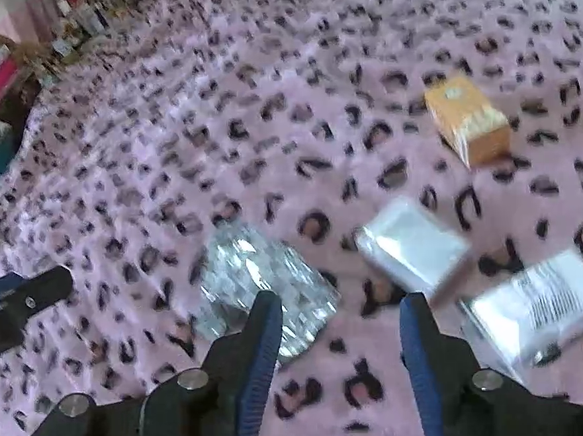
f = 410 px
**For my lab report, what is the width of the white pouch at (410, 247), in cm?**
8.2 centimetres

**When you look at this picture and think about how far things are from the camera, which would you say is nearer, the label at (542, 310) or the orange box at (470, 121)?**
the label

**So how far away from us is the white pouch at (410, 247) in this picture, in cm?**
32.0 centimetres

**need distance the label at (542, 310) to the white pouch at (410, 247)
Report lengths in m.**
0.116 metres

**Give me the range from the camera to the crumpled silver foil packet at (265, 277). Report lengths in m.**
0.337 metres

